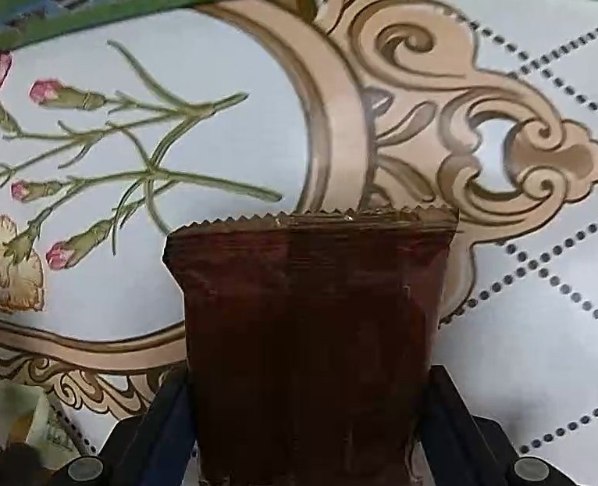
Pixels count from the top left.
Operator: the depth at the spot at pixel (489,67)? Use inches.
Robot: Roughly 5.6 in from the viewpoint.
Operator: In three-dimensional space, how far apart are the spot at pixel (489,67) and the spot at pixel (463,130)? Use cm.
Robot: Approximately 2.4 cm.
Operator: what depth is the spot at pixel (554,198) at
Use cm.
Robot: Maybe 13.8 cm.
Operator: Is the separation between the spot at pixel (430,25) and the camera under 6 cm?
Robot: No.
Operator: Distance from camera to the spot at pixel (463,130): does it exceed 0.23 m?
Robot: No.
